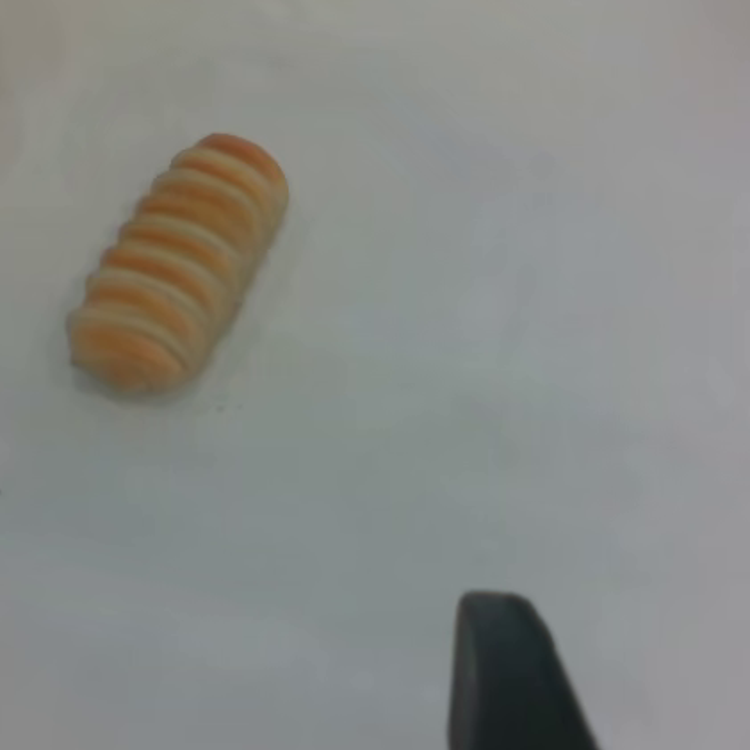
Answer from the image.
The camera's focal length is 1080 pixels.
Does the bread seen at (168, 285) measure wider than 0.042 metres across?

Yep

